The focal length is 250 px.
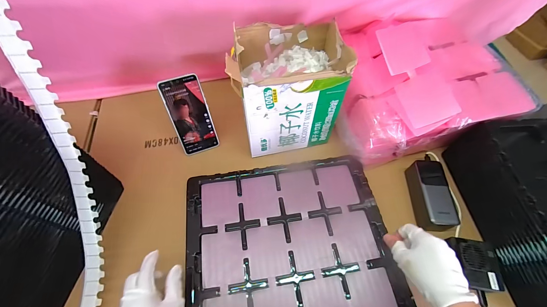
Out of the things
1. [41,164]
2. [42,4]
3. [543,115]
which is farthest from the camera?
[543,115]

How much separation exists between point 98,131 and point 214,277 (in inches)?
17.34

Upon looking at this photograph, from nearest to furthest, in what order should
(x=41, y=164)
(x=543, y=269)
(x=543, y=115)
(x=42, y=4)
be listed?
(x=41, y=164) → (x=543, y=269) → (x=42, y=4) → (x=543, y=115)

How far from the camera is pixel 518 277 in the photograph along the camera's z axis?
40.8 centimetres

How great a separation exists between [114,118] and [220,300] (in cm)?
49.4

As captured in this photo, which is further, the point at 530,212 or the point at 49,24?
the point at 49,24

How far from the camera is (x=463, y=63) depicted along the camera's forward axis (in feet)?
1.704

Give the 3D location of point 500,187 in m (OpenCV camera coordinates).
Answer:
(0.399, 0.059, 0.432)

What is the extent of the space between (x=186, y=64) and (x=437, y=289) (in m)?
0.627

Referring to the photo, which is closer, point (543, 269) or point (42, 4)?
point (543, 269)

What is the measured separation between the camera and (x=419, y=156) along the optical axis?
0.529m

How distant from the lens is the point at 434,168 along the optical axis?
1.625 ft

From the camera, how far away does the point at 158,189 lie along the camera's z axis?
1.861 feet

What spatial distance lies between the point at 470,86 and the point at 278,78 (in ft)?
1.276

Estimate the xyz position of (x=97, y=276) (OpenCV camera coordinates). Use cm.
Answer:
(-28.0, 19.6, 39.1)

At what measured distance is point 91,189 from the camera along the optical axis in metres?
0.374

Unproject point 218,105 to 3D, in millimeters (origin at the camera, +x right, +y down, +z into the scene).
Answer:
(-135, -120, 606)

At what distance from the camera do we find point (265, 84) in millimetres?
379

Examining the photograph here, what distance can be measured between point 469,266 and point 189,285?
46.7cm

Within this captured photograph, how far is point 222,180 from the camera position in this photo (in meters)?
0.516

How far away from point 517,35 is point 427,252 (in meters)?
2.466

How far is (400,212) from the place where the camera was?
48.8 cm
